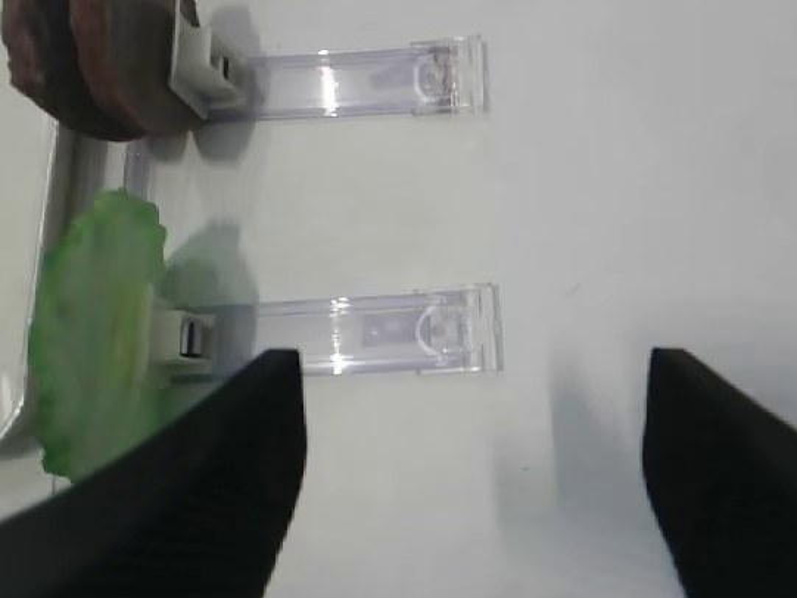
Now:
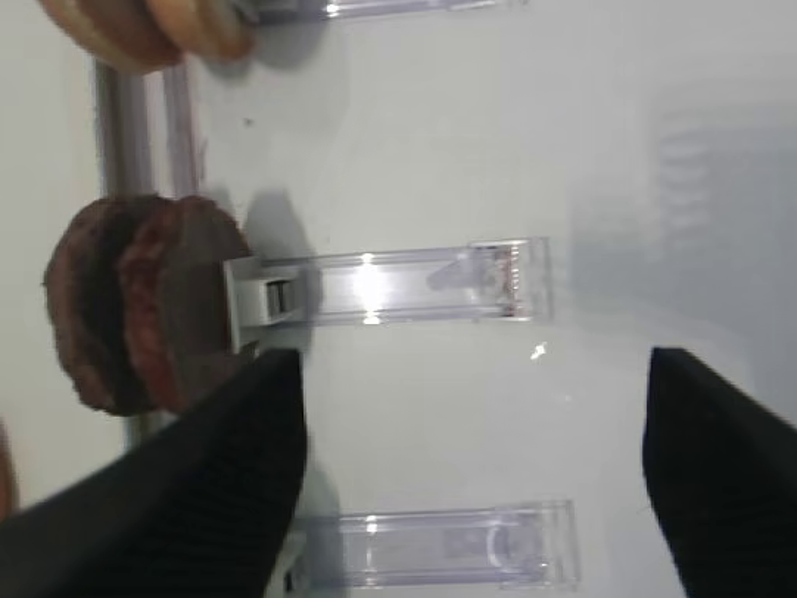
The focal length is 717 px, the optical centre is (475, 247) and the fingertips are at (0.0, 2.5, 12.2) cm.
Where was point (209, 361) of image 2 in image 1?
[144, 69]
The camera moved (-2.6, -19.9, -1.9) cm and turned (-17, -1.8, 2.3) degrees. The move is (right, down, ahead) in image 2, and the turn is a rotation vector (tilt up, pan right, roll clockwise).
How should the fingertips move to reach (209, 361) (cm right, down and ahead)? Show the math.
Match in image 1: (144, 69)
Lens distortion: small
With the camera's turn undone = (144, 69) rotated by (17, 1.8, -2.3) degrees = (119, -162)
Parallax in y = -162 - 361 = -523 px
Pixels from centre = -162 - 247 = -409 px
Depth = (focal length × move down - pixels from centre × move ahead) / parallax = (717 × (-19.9) - (-409) × (-1.9)) / (-523) = (-14268.3 - 777.1) / (-523) = -15045.4 / (-523) = 28.8 cm
Right of the camera ≈ -10.6 cm
Down from the camera ≈ 4.5 cm
From the fingertips = (right, down, depth) - fingertips = (-10.6, 4.5, 28.8) - (0.0, 2.5, 12.2) = (-10.6, 2.0, 16.6) cm
Between the fingers? no
